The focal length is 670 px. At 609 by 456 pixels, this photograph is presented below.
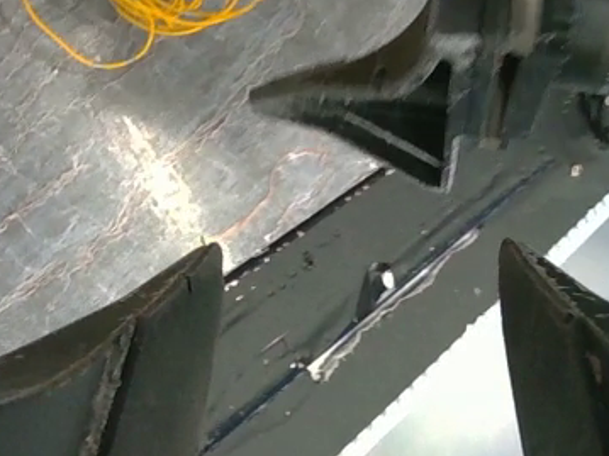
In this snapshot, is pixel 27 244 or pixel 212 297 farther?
pixel 27 244

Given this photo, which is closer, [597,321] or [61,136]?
[597,321]

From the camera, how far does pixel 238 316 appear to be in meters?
0.315

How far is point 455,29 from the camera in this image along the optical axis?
5.81 inches

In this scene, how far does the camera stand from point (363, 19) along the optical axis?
1.079ft

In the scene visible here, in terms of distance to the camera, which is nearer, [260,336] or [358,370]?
[260,336]

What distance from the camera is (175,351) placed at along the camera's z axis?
0.382 feet

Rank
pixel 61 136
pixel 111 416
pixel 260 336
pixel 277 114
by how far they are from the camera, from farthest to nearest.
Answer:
pixel 260 336, pixel 61 136, pixel 277 114, pixel 111 416

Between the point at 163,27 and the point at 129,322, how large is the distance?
204 mm

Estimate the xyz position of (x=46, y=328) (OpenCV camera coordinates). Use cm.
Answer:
(-10.0, 3.9, 27.4)

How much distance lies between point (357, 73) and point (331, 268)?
154mm

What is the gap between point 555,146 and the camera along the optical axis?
41.2 cm

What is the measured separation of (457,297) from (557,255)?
0.092 meters

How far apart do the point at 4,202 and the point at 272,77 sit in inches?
4.88

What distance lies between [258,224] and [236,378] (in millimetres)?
72

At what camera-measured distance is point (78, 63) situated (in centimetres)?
26.5

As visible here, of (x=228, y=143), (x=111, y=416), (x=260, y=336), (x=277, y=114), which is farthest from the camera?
(x=260, y=336)

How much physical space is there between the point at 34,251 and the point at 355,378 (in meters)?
0.170

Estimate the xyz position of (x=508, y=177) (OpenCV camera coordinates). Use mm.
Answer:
(124, -31, 395)

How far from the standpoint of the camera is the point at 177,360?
0.116 meters

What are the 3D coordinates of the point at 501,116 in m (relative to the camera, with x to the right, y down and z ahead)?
(0.059, -0.034, 0.194)

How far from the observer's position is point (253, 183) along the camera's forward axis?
0.311 metres

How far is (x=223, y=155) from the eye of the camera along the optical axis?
11.86 inches
